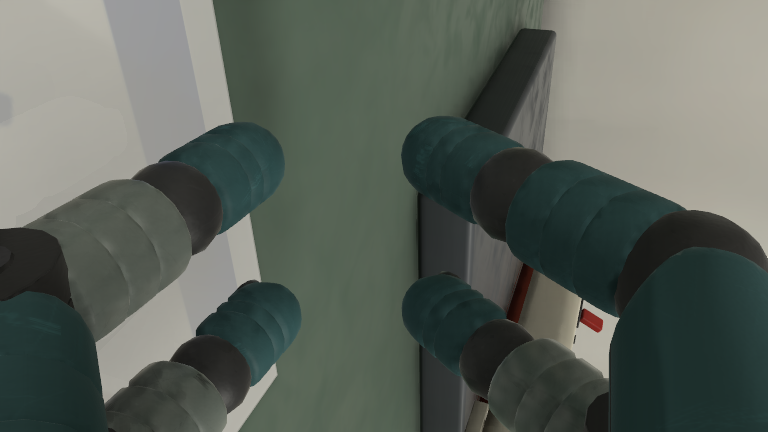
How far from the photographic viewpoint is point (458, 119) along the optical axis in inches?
4.45

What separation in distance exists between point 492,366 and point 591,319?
474mm

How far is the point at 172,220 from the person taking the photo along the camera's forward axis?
0.294 feet

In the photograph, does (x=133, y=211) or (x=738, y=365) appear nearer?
(x=738, y=365)

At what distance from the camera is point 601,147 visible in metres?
0.666

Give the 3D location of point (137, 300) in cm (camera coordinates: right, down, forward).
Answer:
(-3.4, 1.2, 8.5)

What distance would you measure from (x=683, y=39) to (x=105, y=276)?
0.616m

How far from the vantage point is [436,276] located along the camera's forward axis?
0.134 m

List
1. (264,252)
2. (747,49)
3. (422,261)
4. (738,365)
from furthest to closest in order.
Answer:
1. (747,49)
2. (422,261)
3. (264,252)
4. (738,365)

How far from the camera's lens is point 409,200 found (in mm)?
295

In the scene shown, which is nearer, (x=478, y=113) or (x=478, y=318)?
(x=478, y=318)

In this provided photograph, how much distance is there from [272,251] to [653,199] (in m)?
0.116

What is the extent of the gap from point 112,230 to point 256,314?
47 millimetres

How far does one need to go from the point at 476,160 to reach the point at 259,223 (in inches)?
3.25

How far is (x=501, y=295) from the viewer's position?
0.451m

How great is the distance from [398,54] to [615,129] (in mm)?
470

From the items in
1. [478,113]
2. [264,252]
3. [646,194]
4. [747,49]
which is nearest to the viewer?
[646,194]

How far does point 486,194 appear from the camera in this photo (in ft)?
0.321

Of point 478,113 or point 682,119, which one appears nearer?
point 478,113

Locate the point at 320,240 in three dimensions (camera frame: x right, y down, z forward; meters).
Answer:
(-0.021, 0.008, 0.207)

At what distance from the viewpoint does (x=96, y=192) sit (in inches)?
3.48

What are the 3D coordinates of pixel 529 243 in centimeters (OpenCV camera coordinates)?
(2.1, 0.4, 9.1)

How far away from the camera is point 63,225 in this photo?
0.080 metres
